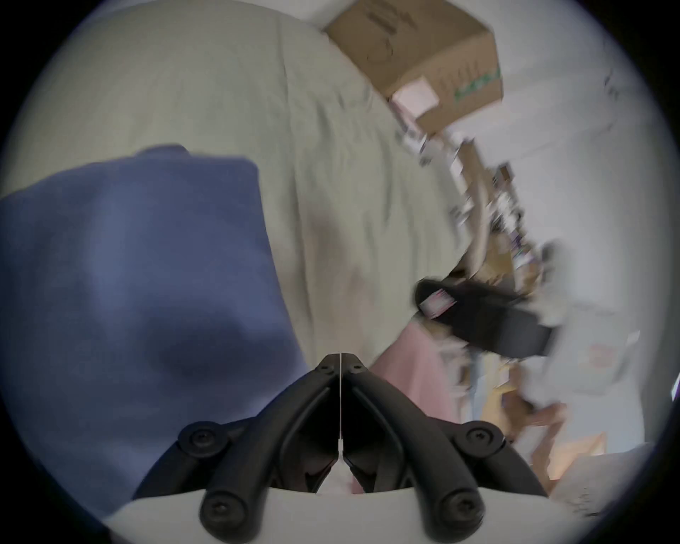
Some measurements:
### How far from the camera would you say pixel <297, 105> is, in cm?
approx. 19.3 centimetres

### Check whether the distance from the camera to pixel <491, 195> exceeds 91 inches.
nope

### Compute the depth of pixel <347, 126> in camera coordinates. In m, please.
approx. 0.259 metres

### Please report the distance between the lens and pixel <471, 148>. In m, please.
approx. 1.159 metres

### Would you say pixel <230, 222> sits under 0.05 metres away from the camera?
nope

